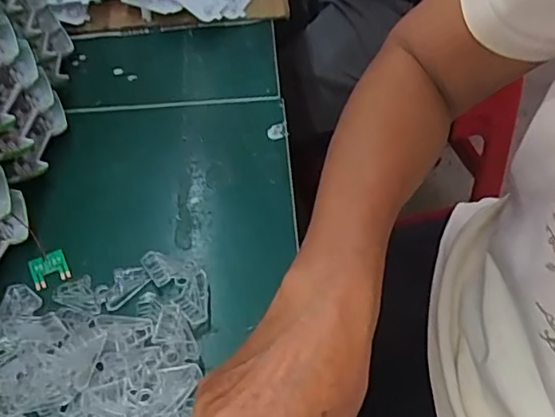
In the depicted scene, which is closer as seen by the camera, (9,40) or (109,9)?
(9,40)

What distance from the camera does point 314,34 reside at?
2.784 feet

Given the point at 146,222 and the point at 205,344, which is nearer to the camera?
the point at 205,344

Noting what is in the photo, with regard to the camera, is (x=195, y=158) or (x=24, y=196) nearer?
(x=24, y=196)

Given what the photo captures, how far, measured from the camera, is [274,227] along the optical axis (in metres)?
0.437

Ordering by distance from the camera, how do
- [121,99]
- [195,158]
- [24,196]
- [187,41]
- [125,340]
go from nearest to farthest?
[125,340]
[24,196]
[195,158]
[121,99]
[187,41]

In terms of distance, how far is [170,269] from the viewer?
0.403 m

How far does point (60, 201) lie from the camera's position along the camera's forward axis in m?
0.446

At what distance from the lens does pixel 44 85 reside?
1.582 ft

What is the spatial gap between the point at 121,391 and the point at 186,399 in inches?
1.54

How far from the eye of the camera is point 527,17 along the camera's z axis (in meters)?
0.296

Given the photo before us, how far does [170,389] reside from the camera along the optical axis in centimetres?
33.2

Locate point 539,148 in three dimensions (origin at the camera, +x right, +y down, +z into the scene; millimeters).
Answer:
(147, -33, 320)

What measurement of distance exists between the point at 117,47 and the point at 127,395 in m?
0.400

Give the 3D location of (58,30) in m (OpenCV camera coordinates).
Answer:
(-0.215, -0.175, 0.562)

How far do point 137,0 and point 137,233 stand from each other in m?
0.331

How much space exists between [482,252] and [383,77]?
0.177 m

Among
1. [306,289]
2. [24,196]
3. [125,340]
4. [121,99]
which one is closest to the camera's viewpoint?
[306,289]

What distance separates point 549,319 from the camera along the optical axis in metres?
0.338

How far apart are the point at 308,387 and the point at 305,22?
2.283 ft

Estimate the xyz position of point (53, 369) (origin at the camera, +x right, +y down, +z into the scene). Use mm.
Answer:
(-133, 96, 340)

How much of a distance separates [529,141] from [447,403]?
0.235m

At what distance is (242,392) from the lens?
0.829ft
